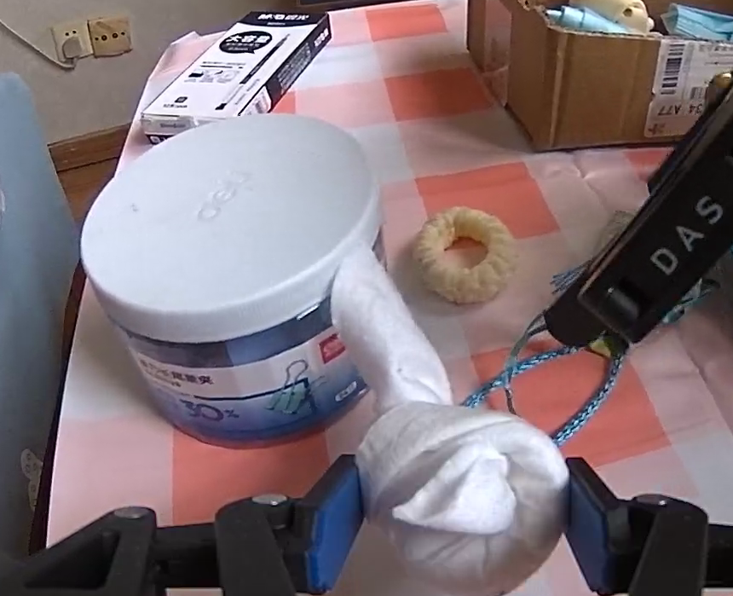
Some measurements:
Relative to the camera, the white sock located at [471, 498] sits at a depth of 0.121 m.
Checking the black-and-white carton located at [241, 72] against the white-lidded jar located at [233, 234], the farther from the camera turns out to be the black-and-white carton.
Between the black-and-white carton located at [241, 72] and the white-lidded jar located at [233, 234], the distance is 0.227 m.
Taking depth into account, the white sock located at [471, 498] and point [300, 199] are 0.106 m apart.
